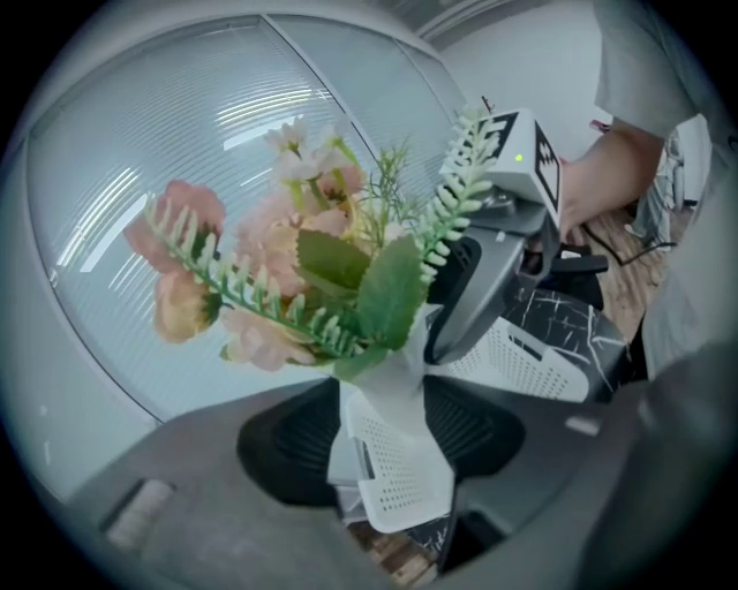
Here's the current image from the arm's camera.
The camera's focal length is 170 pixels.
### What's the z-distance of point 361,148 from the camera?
~55.7cm

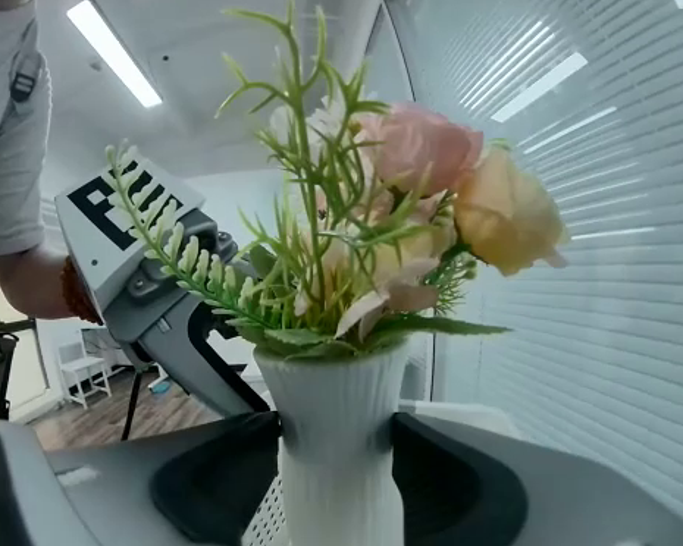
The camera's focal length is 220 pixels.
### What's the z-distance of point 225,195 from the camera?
~254.5cm

